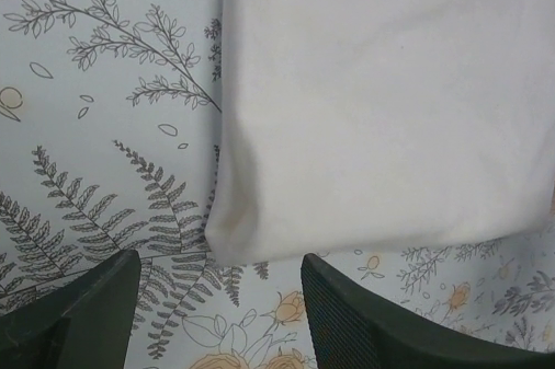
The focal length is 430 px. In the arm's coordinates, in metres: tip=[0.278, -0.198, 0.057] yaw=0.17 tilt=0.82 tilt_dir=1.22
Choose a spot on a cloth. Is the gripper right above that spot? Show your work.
Cloth: at (398, 78)
Spot straight below the gripper: (172, 236)
Gap right in the image ≈ 0.106 m
Gap up in the image ≈ 0.070 m
Image right, in the arm's axes = (cos(yaw), sin(yaw)) = (cos(0.17), sin(0.17)) = (0.986, 0.169)
Image up, in the arm's axes = (-sin(yaw), cos(yaw)) = (-0.169, 0.986)
Move = gap right × image right + gap up × image up = 0.106 × (0.986, 0.169) + 0.070 × (-0.169, 0.986) = (0.093, 0.087) m
Goal = tip + move = (0.278, -0.198) + (0.093, 0.087) = (0.371, -0.111) m
Length of the move = √(0.093² + 0.087²) = 0.127 m
Lined up (within 0.02 m)? 0.127 ≥ 0.02, so no
